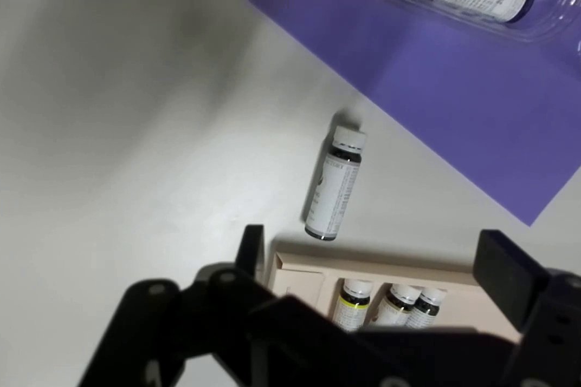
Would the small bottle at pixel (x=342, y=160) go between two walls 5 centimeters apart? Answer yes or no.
Yes.
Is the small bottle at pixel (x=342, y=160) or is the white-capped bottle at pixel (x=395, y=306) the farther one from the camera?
white-capped bottle
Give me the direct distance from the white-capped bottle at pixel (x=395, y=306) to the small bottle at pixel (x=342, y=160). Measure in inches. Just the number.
5.1
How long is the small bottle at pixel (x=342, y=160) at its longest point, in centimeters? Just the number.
7.7
